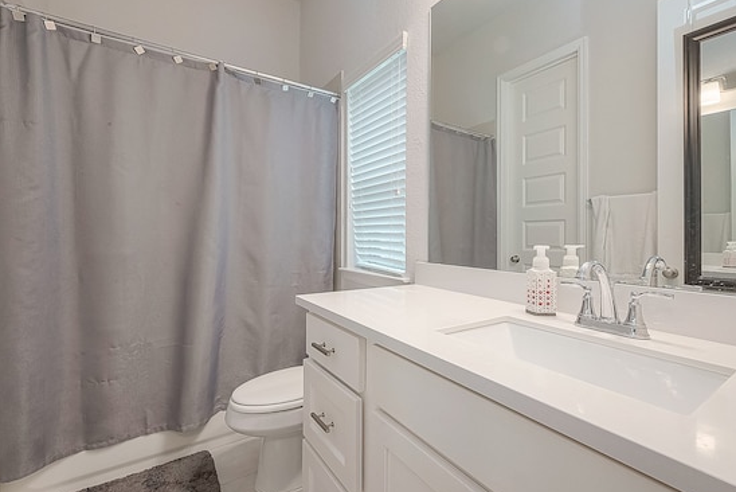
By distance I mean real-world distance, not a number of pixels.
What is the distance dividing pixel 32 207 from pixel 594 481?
1.80 meters

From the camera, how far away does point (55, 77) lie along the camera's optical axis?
139 cm

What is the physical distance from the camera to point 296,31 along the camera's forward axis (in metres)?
2.60

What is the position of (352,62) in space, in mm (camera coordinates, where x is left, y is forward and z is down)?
(79, 1916, -1007)

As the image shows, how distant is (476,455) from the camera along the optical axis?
56cm

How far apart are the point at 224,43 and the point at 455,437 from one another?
105 inches

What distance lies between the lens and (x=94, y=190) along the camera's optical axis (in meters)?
1.49

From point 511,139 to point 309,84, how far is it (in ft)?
5.86

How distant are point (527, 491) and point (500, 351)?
412 millimetres

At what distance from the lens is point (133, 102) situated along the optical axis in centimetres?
155

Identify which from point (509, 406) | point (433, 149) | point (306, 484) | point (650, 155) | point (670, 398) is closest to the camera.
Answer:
point (509, 406)

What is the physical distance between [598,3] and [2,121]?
193 cm

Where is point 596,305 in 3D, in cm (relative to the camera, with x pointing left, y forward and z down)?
(-58, 87, 15)

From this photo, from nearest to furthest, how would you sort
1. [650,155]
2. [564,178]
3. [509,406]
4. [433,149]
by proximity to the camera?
1. [509,406]
2. [650,155]
3. [564,178]
4. [433,149]

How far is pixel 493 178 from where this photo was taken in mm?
1184

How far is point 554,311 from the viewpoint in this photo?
2.99ft

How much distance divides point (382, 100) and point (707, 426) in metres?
1.65

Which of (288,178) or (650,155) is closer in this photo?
(650,155)

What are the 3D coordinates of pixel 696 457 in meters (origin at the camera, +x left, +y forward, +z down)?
(-0.32, 0.33, 0.21)

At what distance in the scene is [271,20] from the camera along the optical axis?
2.50 m

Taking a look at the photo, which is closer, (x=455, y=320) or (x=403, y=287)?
(x=455, y=320)

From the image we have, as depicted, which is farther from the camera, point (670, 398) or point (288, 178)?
point (288, 178)

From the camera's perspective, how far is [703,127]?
27.9 inches
